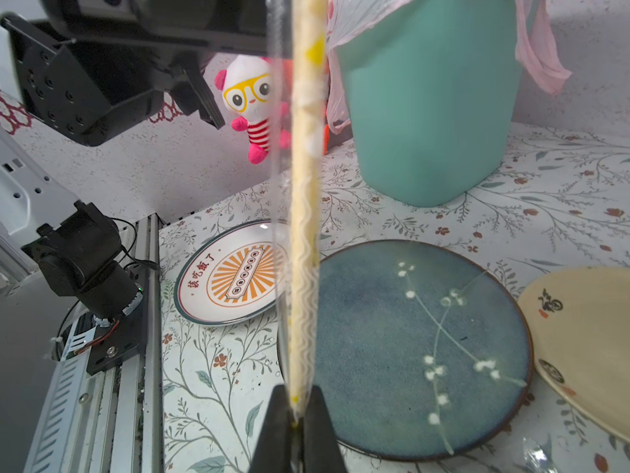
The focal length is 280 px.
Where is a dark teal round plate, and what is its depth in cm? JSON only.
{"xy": [423, 395], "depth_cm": 21.9}
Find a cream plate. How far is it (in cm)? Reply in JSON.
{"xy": [611, 321], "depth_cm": 22.9}
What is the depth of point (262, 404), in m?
0.26
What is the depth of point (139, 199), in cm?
66.3
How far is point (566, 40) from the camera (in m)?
0.46
